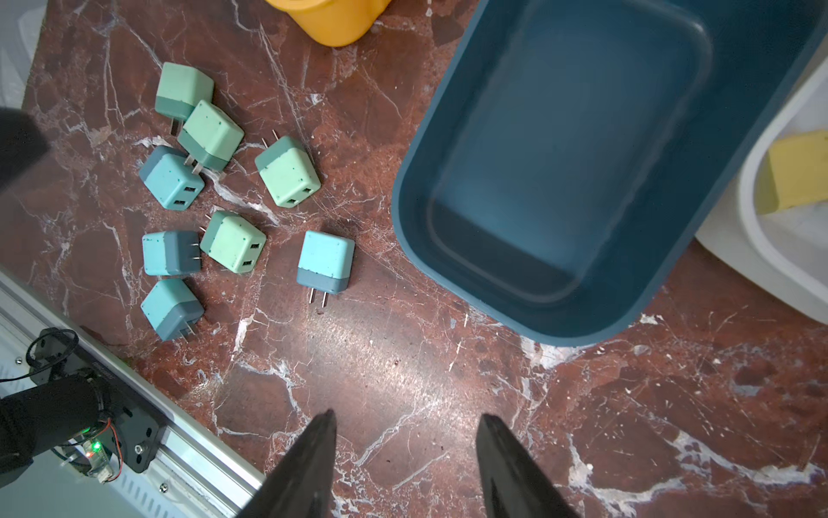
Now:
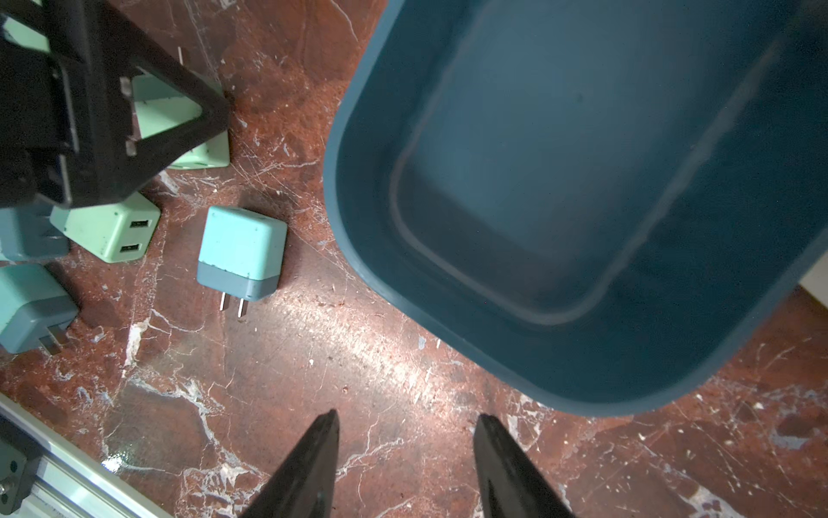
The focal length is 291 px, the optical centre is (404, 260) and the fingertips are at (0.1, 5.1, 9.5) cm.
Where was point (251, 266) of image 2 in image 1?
[334, 269]
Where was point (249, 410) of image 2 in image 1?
[324, 382]
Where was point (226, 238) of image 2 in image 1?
[318, 250]
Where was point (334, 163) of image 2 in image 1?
[398, 192]
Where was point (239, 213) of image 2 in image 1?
[326, 233]
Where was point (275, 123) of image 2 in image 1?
[347, 174]
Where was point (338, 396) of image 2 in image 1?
[391, 367]
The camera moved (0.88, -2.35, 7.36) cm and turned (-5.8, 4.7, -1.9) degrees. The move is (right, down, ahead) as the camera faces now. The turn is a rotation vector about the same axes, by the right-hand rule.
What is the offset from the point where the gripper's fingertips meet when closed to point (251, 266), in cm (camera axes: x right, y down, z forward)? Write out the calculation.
In image 1: (334, 269)
Lens distortion: small
With the camera's turn undone = (334, 269) rotated by (5.8, -4.7, 1.9) degrees = (308, 237)
Disparity in x = 308 − 251 = 57 px
Pixels from centre = 308 − 404 = -96 px
Depth = (focal length × move right − pixels from centre × move ahead) ÷ disparity = (291 × 0.88 − (-96) × 7.36) ÷ 57 = (256.08 − (-706.56)) ÷ 57 = 962.64 ÷ 57 = 16.9 cm
Right of the camera = (x − centre x) × depth ÷ focal length = (251 − 404) × 16.9 ÷ 291 = -8.9 cm
Down from the camera = (y − centre y) × depth ÷ focal length = (266 − 260) × 16.9 ÷ 291 = 0.3 cm
Offset = (right, down, depth) − fingertips = (-8.9, 0.3, 16.9) − (0.1, 5.1, 9.5) = (-9.0, -4.8, 7.4) cm
Between the fingers? no
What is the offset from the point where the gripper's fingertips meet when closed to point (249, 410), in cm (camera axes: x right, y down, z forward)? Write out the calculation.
In image 1: (324, 382)
Lens distortion: small
With the camera's turn undone = (324, 382) rotated by (5.8, -4.7, 1.9) degrees = (298, 348)
Disparity in y = 348 − 410 = -62 px
Pixels from centre = 348 − 260 = 88 px
Depth = (focal length × move down − pixels from centre × move ahead) ÷ disparity = (291 × (-2.35) − 88 × 7.36) ÷ (-62) = (-683.85 − 647.68) ÷ (-62) = -1331.53 ÷ (-62) = 21.5 cm
Right of the camera ≈ -11.4 cm
Down from the camera ≈ 10.3 cm
Offset = (right, down, depth) − fingertips = (-11.4, 10.3, 21.5) − (0.1, 5.1, 9.5) = (-11.5, 5.2, 12.0) cm
Between the fingers? no
